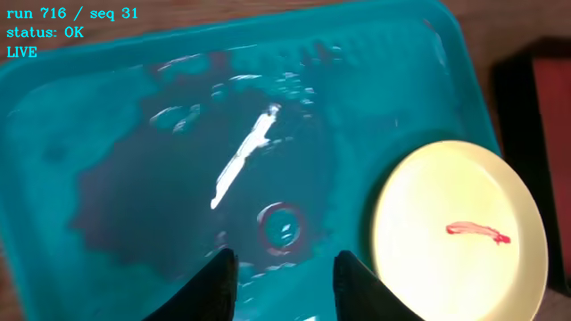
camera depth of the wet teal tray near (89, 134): 0.205 metres
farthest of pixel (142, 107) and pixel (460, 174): Pixel (460, 174)
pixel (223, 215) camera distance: 0.227 metres
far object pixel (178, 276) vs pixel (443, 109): Pixel (443, 109)
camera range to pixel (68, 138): 0.201 metres
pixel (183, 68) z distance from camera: 0.227 metres
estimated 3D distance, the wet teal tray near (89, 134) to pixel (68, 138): 0.014 metres
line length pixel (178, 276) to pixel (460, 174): 0.268 metres
